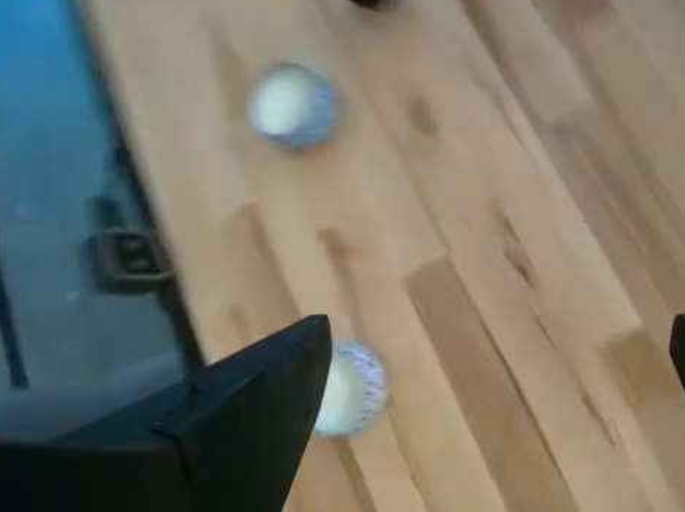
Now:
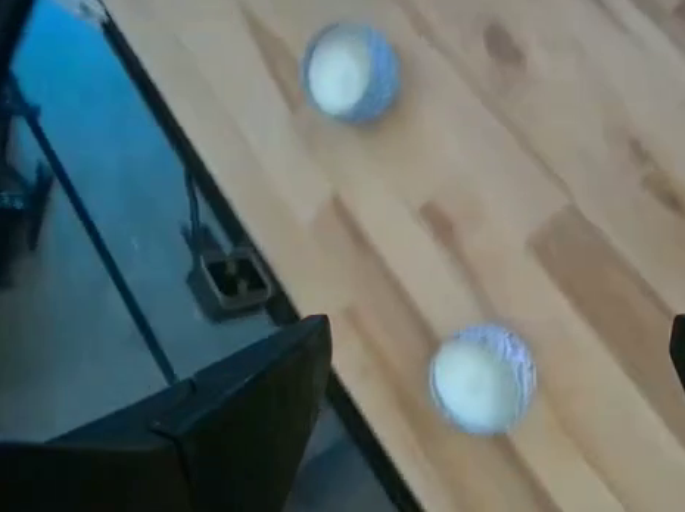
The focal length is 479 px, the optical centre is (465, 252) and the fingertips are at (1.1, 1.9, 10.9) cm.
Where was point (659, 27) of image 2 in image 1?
[540, 139]
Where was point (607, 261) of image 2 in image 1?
[465, 308]
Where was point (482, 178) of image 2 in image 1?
[381, 218]
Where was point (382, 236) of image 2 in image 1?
[283, 246]
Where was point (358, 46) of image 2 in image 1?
[305, 87]
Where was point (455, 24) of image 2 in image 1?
[391, 91]
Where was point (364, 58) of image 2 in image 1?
[307, 98]
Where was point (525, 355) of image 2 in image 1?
[379, 375]
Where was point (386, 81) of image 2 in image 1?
[322, 122]
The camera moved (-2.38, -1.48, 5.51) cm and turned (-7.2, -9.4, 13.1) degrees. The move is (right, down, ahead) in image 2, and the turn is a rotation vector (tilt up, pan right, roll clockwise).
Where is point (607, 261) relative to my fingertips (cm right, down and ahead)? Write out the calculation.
Match in image 1: (465, 308)
Lens distortion: small
With the camera's turn undone = (465, 308) rotated by (7.2, 9.4, -13.1) degrees = (549, 238)
Parallax in x = 549 - 607 = -58 px
Pixels from centre = 549 - 465 = 84 px
Depth = (focal length · move right - pixels from centre · move ahead) / parallax = (479 · (-2.38) - 84 · 5.51) / (-58) = (-1140.02 - 462.84) / (-58) = -1602.86 / (-58) = 27.6 cm
Right of the camera = (x - centre x) · depth / focal length = (607 - 465) · 27.6 / 479 = 8.2 cm
Down from the camera = (y - centre y) · depth / focal length = (261 - 252) · 27.6 / 479 = 0.5 cm
Offset = (right, down, depth) - fingertips = (8.2, 0.5, 27.6) - (1.1, 1.9, 10.9) = (7.1, -1.4, 16.7) cm
If I closed now, would that point be between the fingertips? no
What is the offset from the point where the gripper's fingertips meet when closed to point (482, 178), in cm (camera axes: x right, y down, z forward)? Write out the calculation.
Match in image 1: (381, 218)
Lens distortion: small
With the camera's turn undone = (381, 218) rotated by (7.2, 9.4, -13.1) degrees = (447, 169)
Parallax in x = 447 - 482 = -35 px
Pixels from centre = 447 - 465 = -18 px
Depth = (focal length · move right - pixels from centre · move ahead) / parallax = (479 · (-2.38) - (-18) · 5.51) / (-35) = (-1140.02 - (-99.18)) / (-35) = -1040.84 / (-35) = 29.7 cm
Right of the camera = (x - centre x) · depth / focal length = (482 - 465) · 29.7 / 479 = 1.1 cm
Down from the camera = (y - centre y) · depth / focal length = (178 - 252) · 29.7 / 479 = -4.6 cm
Offset = (right, down, depth) - fingertips = (1.1, -4.6, 29.7) - (1.1, 1.9, 10.9) = (0.0, -6.5, 18.8) cm
If I closed now, would that point be between the fingertips? no
